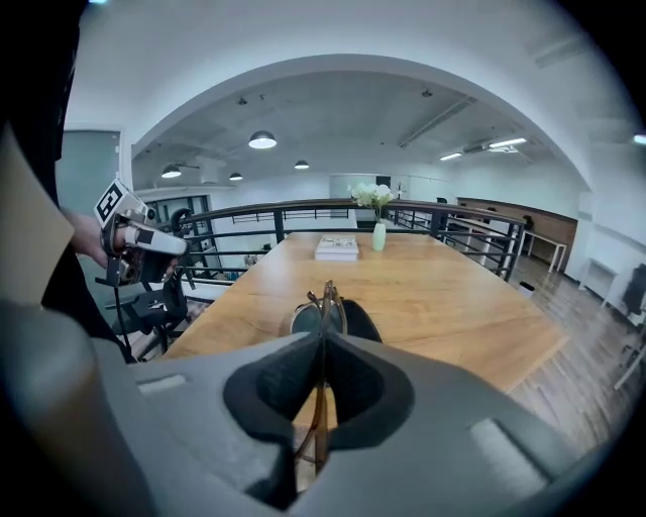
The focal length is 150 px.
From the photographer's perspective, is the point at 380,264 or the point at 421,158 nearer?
the point at 380,264

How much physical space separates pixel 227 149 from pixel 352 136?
14.185 ft

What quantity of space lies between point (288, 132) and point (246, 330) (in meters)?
5.521

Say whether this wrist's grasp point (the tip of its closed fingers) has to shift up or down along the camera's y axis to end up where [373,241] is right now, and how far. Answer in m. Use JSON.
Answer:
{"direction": "up", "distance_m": 0.136}

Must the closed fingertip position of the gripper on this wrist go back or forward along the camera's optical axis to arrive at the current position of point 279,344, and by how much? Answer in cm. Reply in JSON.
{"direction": "back", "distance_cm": 2.3}

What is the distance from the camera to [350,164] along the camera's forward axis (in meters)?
4.921

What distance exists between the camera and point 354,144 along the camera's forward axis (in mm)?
4516

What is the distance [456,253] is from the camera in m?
0.655

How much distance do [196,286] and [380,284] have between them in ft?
7.383

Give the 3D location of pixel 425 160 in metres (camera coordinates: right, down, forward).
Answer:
(3.747, -3.716, 4.493)

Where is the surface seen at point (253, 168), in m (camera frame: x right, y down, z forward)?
(-2.759, -3.529, 5.063)

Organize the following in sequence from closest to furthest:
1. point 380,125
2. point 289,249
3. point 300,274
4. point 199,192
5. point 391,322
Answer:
1. point 391,322
2. point 300,274
3. point 289,249
4. point 380,125
5. point 199,192

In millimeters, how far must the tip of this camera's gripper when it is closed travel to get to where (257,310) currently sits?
290

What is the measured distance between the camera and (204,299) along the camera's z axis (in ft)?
4.856

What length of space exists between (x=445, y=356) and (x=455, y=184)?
24.869 feet

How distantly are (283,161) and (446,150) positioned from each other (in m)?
6.057

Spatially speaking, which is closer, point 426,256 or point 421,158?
point 426,256

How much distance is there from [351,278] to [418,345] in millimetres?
278

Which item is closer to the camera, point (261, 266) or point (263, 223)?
point (261, 266)

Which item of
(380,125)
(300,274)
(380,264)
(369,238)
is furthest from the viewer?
(380,125)

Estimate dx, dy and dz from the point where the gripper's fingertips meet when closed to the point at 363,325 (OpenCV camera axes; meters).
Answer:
(0.073, 0.061, 0.139)

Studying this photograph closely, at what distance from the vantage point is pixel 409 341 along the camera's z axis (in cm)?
24.7

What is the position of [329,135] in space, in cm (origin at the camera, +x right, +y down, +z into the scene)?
(14.2, -405.7, 419.6)

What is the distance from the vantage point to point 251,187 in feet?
17.945

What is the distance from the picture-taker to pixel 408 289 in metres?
0.406

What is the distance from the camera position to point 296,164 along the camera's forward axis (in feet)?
16.113

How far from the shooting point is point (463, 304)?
1.040 feet
